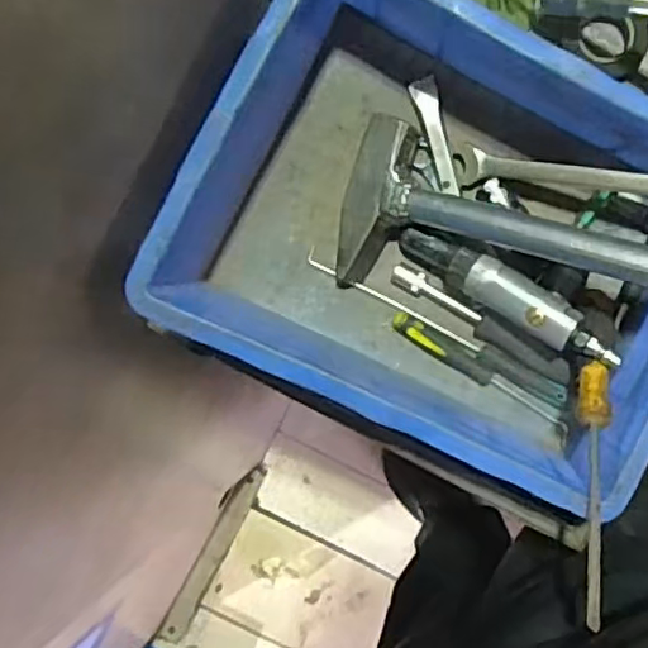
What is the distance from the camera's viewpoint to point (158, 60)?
43.3 cm

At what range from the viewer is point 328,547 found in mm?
1402

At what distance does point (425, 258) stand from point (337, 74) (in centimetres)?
15.4

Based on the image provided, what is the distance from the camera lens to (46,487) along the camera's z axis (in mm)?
596

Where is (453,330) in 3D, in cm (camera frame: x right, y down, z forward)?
(10.7, 0.4, 60.0)

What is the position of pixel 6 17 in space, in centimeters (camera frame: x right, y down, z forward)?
(-11.7, -11.9, 31.5)

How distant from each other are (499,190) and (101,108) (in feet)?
0.95

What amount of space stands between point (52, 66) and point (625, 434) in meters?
0.39

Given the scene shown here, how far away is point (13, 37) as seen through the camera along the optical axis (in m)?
0.32

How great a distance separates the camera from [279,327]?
0.57m

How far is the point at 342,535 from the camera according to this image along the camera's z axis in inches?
54.92

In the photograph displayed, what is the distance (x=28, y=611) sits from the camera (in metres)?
0.69

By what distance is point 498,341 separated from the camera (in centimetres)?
57.5

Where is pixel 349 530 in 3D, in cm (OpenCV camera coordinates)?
(6.1, 35.9, 139.0)

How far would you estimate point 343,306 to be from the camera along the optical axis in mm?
597
